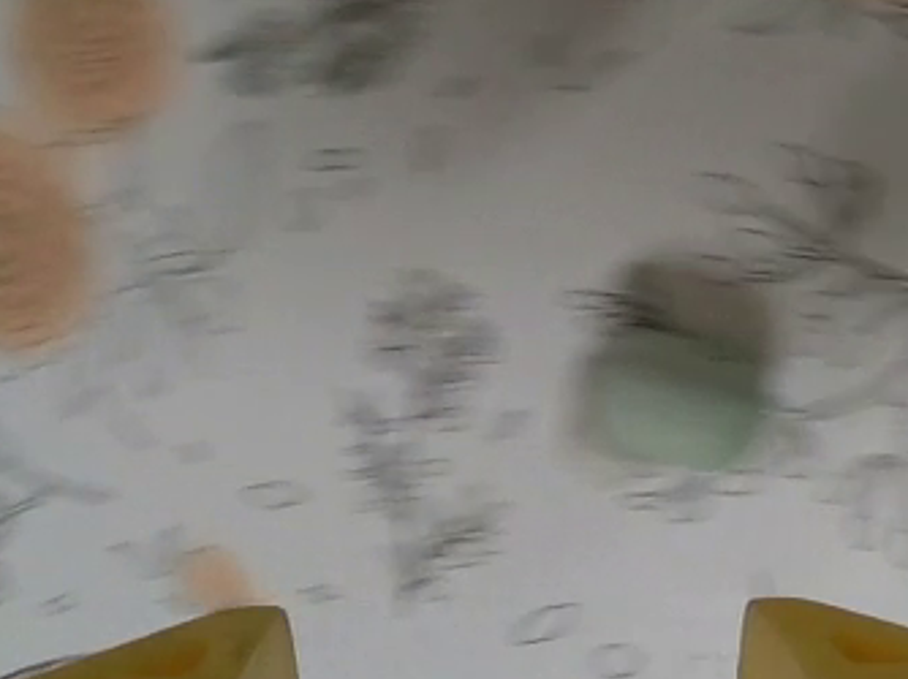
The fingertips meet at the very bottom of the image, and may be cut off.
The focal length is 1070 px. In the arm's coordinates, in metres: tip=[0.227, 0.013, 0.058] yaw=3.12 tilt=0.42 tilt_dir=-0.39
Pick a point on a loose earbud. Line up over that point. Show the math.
Loose earbud: at (675, 384)
Spot straight below the gripper: (647, 438)
Error right in the picture ≈ 0.004 m
Error up in the picture ≈ 0.007 m
Picture right, in the arm's axes = (cos(yaw), sin(yaw)) = (cos(3.12), sin(3.12)) = (-1.000, 0.022)
Picture up, in the arm's axes = (-sin(yaw), cos(yaw)) = (-0.022, -1.000)
Move = error right × picture right + error up × picture up = 0.004 × (-1.000, 0.022) + 0.007 × (-0.022, -1.000) = (-0.004, -0.007) m
Goal = tip + move = (0.227, 0.013) + (-0.004, -0.007) = (0.223, 0.006) m
Distance to move = √((-0.004)² + (-0.007)²) = 0.008 m
Already lined up (within 0.02 m)? 0.008 < 0.02, so yes
